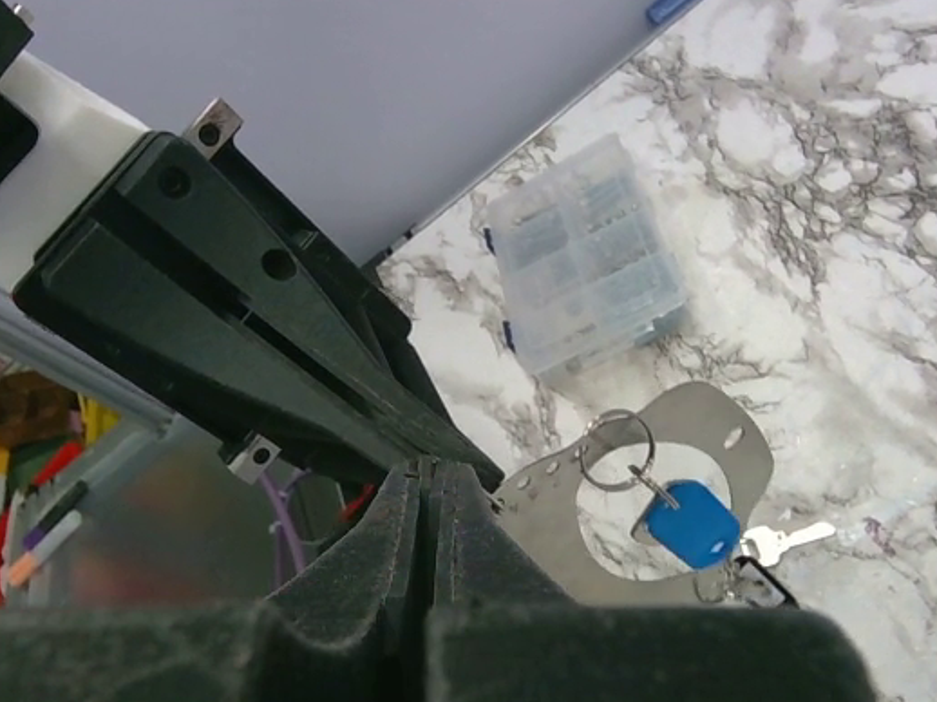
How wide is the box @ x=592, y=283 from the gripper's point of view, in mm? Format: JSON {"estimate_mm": 131}
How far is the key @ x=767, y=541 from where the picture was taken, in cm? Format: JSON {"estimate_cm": 42.9}
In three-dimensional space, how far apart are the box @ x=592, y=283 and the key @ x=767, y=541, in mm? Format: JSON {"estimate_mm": 230}
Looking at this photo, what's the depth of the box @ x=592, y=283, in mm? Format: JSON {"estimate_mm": 552}
